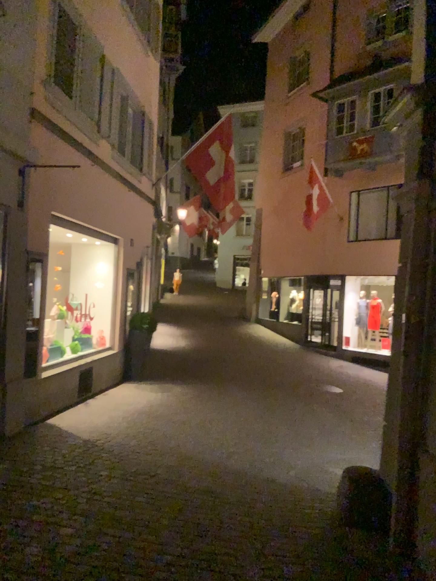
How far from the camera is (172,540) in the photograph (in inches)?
132

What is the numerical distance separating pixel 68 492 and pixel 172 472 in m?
1.09

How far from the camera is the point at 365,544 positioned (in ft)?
11.2

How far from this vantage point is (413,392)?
3.38m

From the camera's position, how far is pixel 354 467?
396 cm

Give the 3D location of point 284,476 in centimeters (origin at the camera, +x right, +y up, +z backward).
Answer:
(65, -189, -478)

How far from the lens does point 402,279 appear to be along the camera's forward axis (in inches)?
143

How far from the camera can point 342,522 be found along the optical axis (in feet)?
12.2

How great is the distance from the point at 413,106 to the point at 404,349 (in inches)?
74.0

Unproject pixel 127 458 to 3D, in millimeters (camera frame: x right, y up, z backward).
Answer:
(-896, -1738, -4852)

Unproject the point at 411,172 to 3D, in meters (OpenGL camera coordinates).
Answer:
(1.53, 0.88, -3.86)

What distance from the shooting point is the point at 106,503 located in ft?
12.4

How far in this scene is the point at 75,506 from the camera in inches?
144

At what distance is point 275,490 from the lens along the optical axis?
4.48 m
